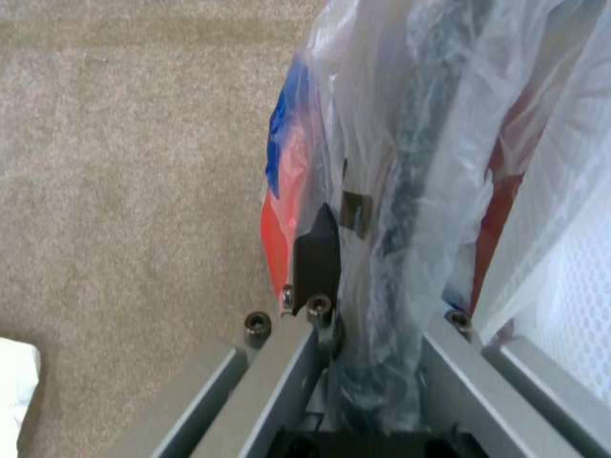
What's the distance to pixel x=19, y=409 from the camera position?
about 12.9 inches
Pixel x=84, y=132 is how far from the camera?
about 16.5 inches
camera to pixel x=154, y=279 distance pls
about 15.3 inches
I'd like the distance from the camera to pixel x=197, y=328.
about 14.9 inches
